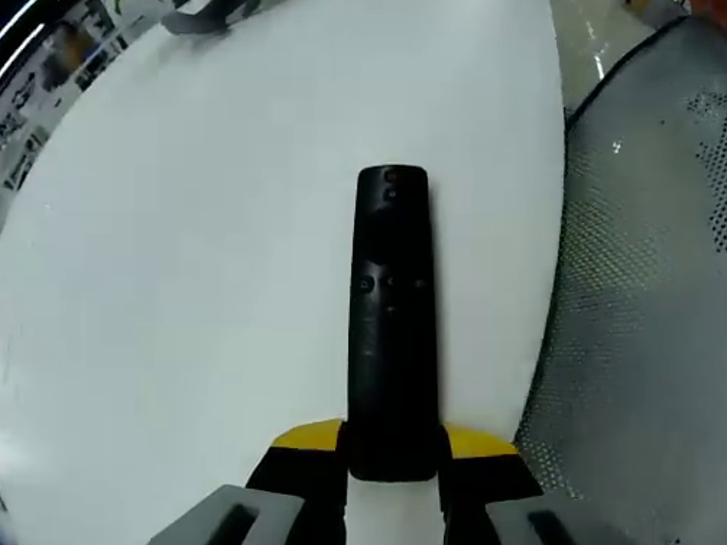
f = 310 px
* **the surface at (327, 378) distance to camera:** 13.7 centimeters
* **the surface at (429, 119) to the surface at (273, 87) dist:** 14.5 centimeters
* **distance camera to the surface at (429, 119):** 18.5 centimeters
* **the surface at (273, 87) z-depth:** 22.7 centimeters
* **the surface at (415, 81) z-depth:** 20.2 centimeters
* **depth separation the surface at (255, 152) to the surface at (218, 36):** 11.8 centimeters
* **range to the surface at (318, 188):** 17.7 centimeters
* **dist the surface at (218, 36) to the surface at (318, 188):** 38.5 centimeters
